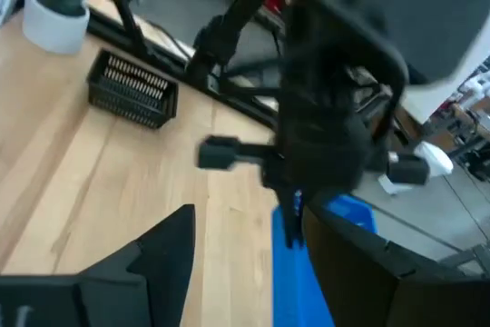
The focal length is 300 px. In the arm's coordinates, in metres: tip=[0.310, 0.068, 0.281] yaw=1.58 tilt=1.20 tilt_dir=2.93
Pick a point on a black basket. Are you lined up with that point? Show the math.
Black basket: at (142, 104)
Going straight down, the gripper lands: below the image
Offset right in the image ≈ -0.033 m
Offset up in the image ≈ 0.352 m
Image right, in the arm's axes = (cos(yaw), sin(yaw)) = (cos(1.58), sin(1.58)) = (-0.009, 1.000)
Image up, in the arm's axes = (-sin(yaw), cos(yaw)) = (-1.000, -0.009)
Move = offset right × image right + offset up × image up = -0.033 × (-0.009, 1.000) + 0.352 × (-1.000, -0.009) = (-0.352, -0.036) m
Target = tip + move = (0.310, 0.068) + (-0.352, -0.036) = (-0.042, 0.032) m
Distance to move = √((-0.352)² + (-0.036)²) = 0.354 m
Lined up (within 0.02 m)? 0.354 ≥ 0.02, so no
